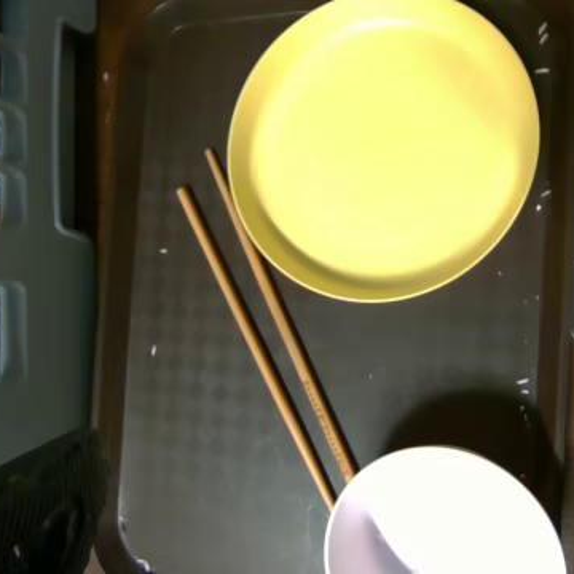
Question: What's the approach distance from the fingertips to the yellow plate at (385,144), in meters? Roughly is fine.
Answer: 0.25 m

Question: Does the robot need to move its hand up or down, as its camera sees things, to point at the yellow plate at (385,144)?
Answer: up

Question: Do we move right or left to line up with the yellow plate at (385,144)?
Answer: right

